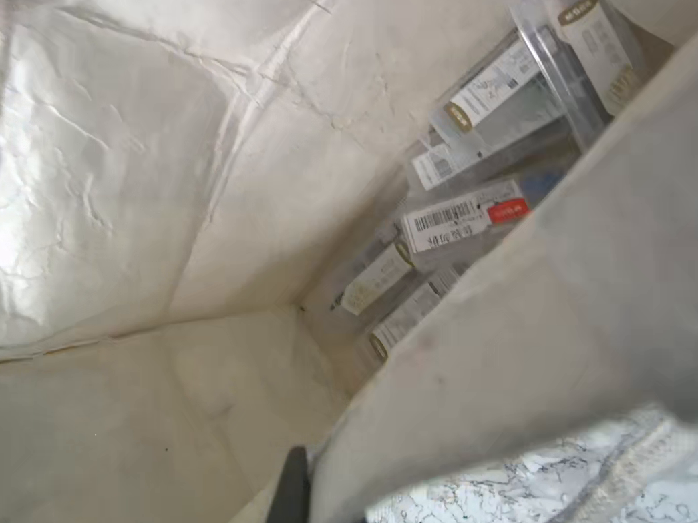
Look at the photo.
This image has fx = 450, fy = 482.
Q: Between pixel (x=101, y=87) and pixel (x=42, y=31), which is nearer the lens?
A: pixel (x=42, y=31)
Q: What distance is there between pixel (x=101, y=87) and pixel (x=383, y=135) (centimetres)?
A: 16.5
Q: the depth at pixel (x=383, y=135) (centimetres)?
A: 27.8
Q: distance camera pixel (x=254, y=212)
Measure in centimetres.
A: 26.7
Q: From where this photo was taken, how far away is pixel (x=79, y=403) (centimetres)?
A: 22.7
